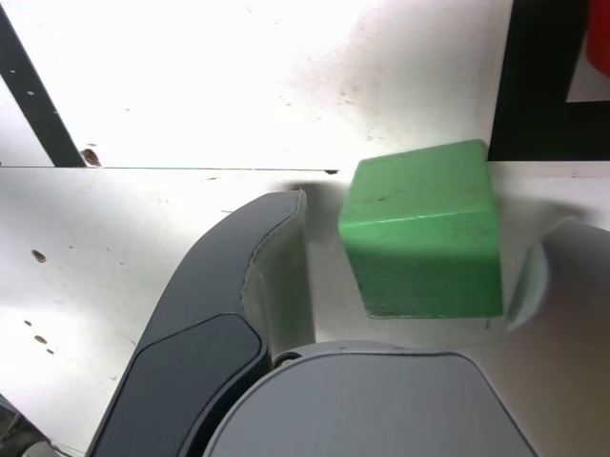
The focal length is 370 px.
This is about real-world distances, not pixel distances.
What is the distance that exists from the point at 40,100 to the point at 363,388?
0.175 m

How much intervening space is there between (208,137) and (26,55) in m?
0.079

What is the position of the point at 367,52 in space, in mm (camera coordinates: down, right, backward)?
(-53, 20, -111)

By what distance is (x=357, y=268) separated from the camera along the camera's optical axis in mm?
107

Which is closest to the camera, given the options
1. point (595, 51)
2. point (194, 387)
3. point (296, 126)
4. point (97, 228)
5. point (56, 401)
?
point (194, 387)

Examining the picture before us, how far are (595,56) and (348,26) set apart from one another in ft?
0.215

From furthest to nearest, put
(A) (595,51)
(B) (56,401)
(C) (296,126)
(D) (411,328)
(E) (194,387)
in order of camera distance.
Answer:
(B) (56,401), (D) (411,328), (C) (296,126), (A) (595,51), (E) (194,387)

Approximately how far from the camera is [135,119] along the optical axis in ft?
0.486

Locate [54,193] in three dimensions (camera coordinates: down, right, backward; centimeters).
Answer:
(-1.8, -12.7, -18.9)

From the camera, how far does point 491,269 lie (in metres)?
0.096

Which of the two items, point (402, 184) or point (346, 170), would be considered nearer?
point (402, 184)

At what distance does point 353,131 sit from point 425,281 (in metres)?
0.056

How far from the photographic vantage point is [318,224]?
0.505ft

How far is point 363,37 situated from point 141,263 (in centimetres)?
16.1

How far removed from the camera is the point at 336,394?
0.181 ft

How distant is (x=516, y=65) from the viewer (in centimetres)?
10.2

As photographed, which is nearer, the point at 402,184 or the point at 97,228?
the point at 402,184

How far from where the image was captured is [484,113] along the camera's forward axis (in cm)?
11.2

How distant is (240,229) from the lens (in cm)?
10.1

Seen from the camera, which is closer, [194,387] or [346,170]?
[194,387]

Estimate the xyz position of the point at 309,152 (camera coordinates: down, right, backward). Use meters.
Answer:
(-0.028, 0.003, -0.136)

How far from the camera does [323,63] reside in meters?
0.116

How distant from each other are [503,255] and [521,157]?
4.0 cm
